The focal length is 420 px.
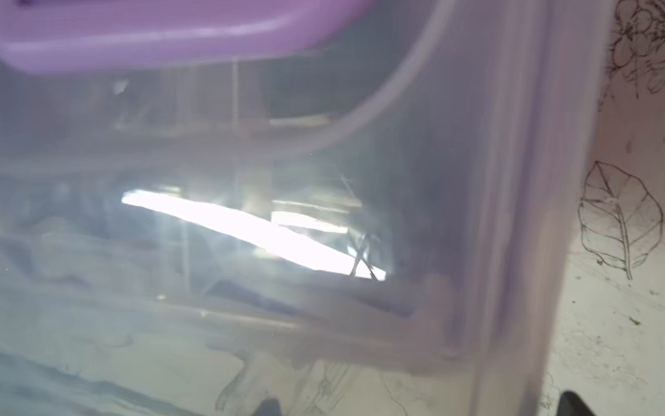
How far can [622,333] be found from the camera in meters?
0.168

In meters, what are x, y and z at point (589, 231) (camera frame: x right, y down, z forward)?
(0.108, 0.010, 0.160)

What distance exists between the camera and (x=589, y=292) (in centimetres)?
16.8

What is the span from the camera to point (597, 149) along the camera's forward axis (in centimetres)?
15.1

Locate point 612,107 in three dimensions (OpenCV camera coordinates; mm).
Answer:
(110, -37, 145)

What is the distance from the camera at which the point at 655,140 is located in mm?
143

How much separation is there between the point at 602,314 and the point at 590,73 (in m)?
0.098

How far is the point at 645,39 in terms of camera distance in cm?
13.5

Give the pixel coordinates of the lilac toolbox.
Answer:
(154, 138)

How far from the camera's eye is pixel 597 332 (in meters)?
0.172

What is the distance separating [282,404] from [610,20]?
0.725 ft

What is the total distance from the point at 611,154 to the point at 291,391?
181 mm

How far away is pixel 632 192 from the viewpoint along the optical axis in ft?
0.495

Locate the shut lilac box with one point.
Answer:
(220,202)

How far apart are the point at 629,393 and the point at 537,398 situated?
0.042 meters

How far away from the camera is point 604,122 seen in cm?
14.7
